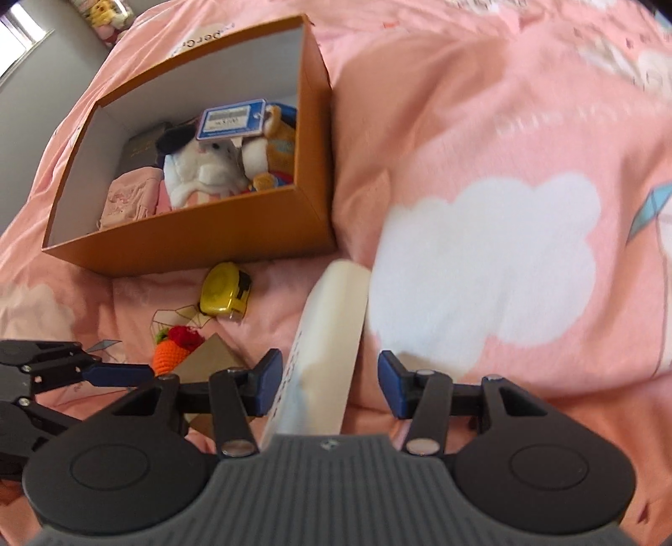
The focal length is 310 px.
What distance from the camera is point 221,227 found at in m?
0.206

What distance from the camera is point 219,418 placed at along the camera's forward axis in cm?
6.8

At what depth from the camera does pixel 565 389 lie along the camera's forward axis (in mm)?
90

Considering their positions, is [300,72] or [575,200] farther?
[300,72]

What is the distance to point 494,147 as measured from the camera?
15.4 cm

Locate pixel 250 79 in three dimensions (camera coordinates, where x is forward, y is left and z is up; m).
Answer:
(0.294, 0.090, 0.231)

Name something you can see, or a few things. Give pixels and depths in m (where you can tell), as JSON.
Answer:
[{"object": "orange box", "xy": [235, 235], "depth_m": 0.219}, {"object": "white plush dog", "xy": [202, 172], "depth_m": 0.227}, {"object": "white glasses case", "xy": [332, 336]}]

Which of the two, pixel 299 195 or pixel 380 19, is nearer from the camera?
pixel 299 195

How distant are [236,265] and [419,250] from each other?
0.168 m

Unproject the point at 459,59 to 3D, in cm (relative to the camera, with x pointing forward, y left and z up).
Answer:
(21.4, -11.7, 20.4)

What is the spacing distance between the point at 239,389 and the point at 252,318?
16.5 cm

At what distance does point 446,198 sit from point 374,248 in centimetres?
6.5

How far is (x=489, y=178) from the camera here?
14.8cm

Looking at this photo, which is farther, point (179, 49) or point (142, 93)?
point (179, 49)

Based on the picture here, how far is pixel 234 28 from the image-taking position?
42.0 centimetres

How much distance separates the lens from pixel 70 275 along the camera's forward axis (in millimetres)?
266

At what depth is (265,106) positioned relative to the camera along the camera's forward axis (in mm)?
224

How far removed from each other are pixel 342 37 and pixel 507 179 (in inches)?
13.69
